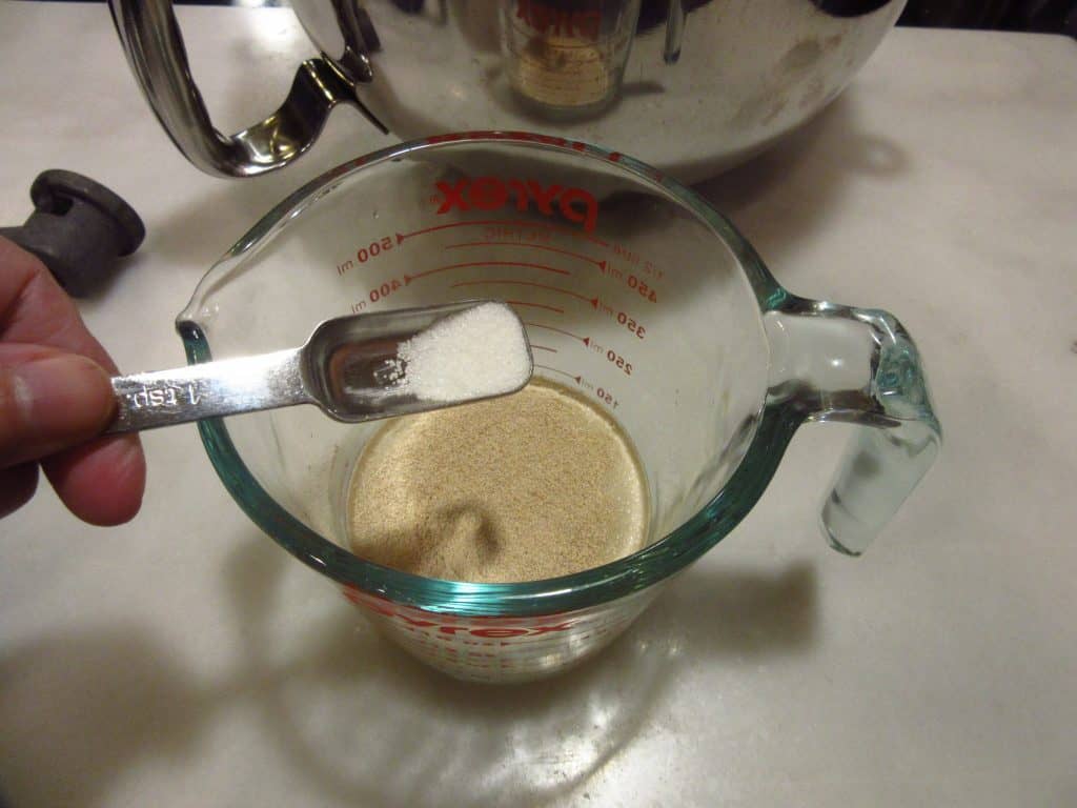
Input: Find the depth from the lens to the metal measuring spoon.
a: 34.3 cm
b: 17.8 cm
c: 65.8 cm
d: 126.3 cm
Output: b
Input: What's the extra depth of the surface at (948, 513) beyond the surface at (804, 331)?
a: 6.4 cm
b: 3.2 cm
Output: a
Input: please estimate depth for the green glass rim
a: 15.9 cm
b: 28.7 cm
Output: a
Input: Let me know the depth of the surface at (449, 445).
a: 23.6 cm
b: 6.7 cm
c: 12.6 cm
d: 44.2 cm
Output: a
